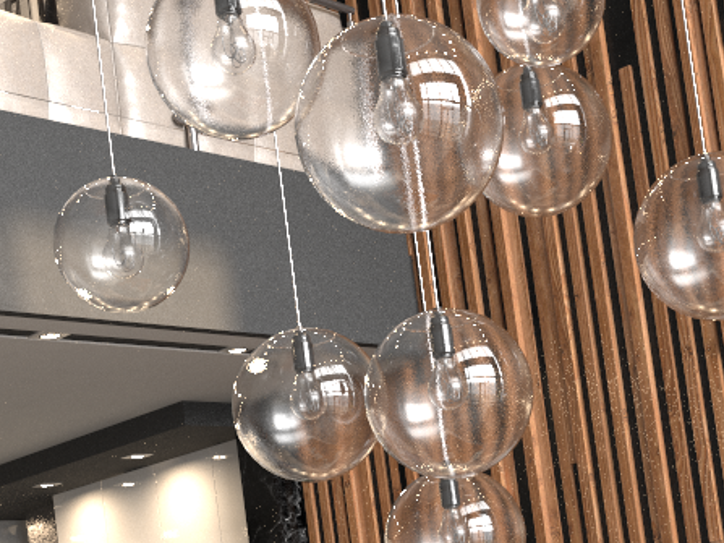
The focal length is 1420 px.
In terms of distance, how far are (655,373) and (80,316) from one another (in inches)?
71.7

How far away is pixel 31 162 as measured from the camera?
4361 millimetres

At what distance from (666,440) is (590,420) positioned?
0.32 meters

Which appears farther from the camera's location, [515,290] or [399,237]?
[399,237]

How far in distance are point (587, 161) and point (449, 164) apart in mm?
726

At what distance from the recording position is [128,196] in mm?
1991

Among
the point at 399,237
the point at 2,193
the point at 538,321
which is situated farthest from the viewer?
the point at 399,237

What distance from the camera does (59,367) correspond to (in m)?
4.91

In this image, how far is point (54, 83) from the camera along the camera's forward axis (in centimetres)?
461

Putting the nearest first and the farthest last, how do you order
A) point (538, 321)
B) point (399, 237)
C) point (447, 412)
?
point (447, 412)
point (538, 321)
point (399, 237)

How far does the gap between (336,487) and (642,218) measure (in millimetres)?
3702

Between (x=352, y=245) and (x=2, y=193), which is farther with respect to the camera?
(x=352, y=245)

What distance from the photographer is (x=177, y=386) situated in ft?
17.9

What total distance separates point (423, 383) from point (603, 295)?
9.69 ft

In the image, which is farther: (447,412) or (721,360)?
(721,360)

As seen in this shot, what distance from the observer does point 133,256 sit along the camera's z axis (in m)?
1.97

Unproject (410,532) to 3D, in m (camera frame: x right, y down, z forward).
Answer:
(0.08, 0.42, 2.27)

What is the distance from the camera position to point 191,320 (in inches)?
181

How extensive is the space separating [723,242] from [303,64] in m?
0.61

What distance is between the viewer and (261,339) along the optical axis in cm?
488

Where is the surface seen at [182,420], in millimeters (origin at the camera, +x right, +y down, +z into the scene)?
(-722, 597, 5736)

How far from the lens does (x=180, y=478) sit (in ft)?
21.2

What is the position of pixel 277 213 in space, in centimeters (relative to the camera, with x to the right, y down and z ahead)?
(-29, -19, 501)
